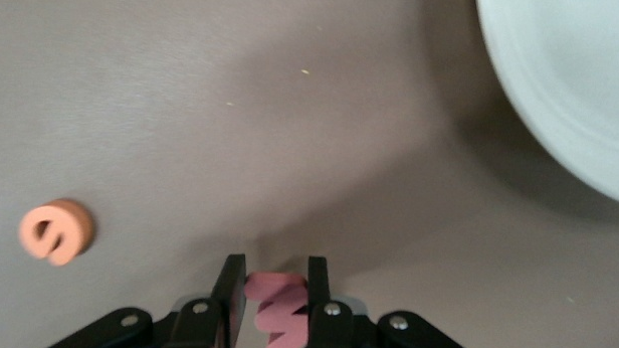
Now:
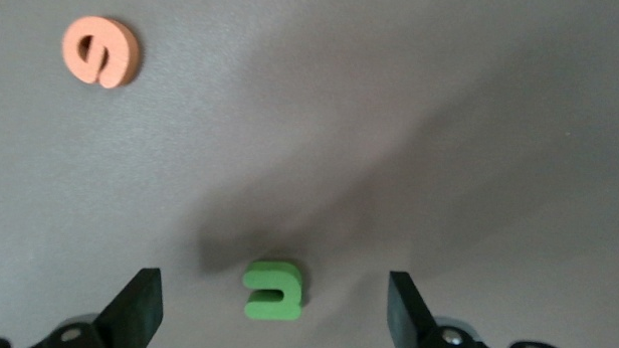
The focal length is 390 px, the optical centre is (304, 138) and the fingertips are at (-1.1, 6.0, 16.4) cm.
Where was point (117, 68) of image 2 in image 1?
[71, 245]
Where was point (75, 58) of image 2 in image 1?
[29, 237]
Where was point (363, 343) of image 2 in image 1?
out of view
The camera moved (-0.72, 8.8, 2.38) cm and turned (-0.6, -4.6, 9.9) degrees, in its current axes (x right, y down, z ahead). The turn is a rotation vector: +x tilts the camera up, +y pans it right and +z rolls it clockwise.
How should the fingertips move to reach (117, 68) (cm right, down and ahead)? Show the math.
Same point in image 1: (71, 245)
Lens distortion: small
Without the rotation = (71, 245) rotated by (0.6, 4.6, -9.9) degrees = (132, 270)
Disparity in y = 270 - 68 = 202 px
Pixels from centre = 270 - 138 = 132 px
Depth = (focal length · move down - pixels from centre · move ahead) / disparity = (390 · 8.8 - 132 · 2.38) / 202 = (3432 - 314.16) / 202 = 3117.84 / 202 = 15.4 cm
Right of the camera = (x - centre x) · depth / focal length = (117 - 304) · 15.4 / 390 = -7.4 cm
Down from the camera = (y - centre y) · depth / focal length = (68 - 138) · 15.4 / 390 = -2.8 cm
Offset = (right, down, depth) - fingertips = (-7.4, -2.8, 15.4) - (-1.1, 6.0, 16.4) = (-6.3, -8.8, -1.0) cm
Between the fingers? no
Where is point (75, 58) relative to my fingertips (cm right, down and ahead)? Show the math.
Same point in image 1: (29, 237)
Lens distortion: small
Without the rotation = (29, 237) rotated by (0.6, 4.6, -9.9) degrees = (93, 269)
Disparity in y = 269 - 58 = 211 px
Pixels from centre = 269 - 138 = 131 px
Depth = (focal length · move down - pixels from centre · move ahead) / disparity = (390 · 8.8 - 131 · 2.38) / 211 = (3432 - 311.78) / 211 = 3120.22 / 211 = 14.8 cm
Right of the camera = (x - centre x) · depth / focal length = (75 - 304) · 14.8 / 390 = -8.7 cm
Down from the camera = (y - centre y) · depth / focal length = (58 - 138) · 14.8 / 390 = -3.0 cm
Offset = (right, down, depth) - fingertips = (-8.7, -3.0, 14.8) - (-1.1, 6.0, 16.4) = (-7.6, -9.0, -1.6) cm
Between the fingers? no
